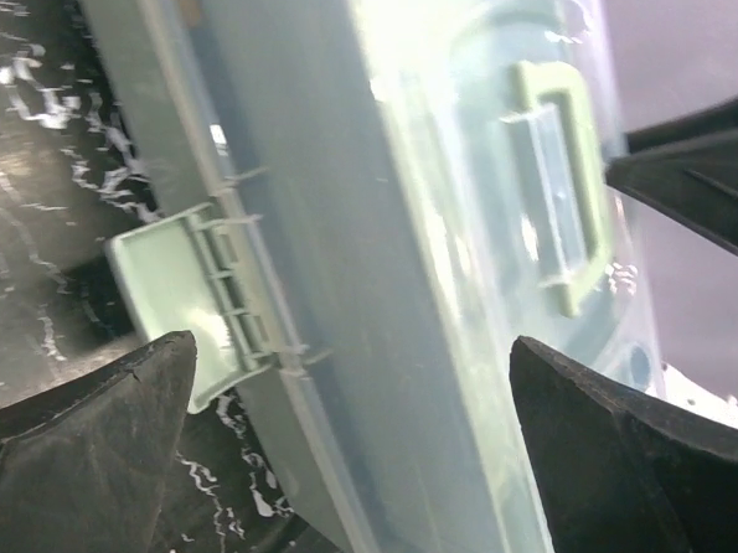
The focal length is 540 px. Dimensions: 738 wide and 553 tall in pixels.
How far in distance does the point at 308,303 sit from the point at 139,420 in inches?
5.62

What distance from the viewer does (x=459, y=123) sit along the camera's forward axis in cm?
21.0

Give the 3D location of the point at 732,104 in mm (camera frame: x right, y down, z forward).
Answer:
(206, -97, 305)

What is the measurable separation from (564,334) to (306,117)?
0.539 feet

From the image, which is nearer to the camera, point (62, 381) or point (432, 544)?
point (432, 544)

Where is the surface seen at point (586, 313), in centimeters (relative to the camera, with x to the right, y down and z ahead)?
(11.2, 1.9, 27.9)

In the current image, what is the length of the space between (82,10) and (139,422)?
0.294 meters

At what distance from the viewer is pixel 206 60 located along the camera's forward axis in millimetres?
232

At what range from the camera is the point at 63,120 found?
300mm

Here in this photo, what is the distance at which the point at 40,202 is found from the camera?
0.956 feet

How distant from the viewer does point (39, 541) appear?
0.249 feet

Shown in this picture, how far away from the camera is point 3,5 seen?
0.280 m

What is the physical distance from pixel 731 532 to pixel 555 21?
24.6 centimetres

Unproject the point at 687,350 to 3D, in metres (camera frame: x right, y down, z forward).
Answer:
(0.453, 0.105, 0.764)

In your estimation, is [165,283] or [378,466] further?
[378,466]

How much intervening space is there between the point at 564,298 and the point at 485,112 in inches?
3.99

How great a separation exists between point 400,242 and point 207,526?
26.7 centimetres

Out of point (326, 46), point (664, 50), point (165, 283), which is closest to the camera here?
point (326, 46)

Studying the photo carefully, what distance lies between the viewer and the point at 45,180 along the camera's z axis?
29.3 centimetres

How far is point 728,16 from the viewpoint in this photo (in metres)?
0.559

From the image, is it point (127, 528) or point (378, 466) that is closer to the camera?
point (127, 528)

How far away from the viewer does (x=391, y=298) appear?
222 millimetres

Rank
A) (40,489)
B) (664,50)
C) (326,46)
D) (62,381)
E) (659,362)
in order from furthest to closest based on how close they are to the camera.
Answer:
(664,50), (659,362), (62,381), (326,46), (40,489)
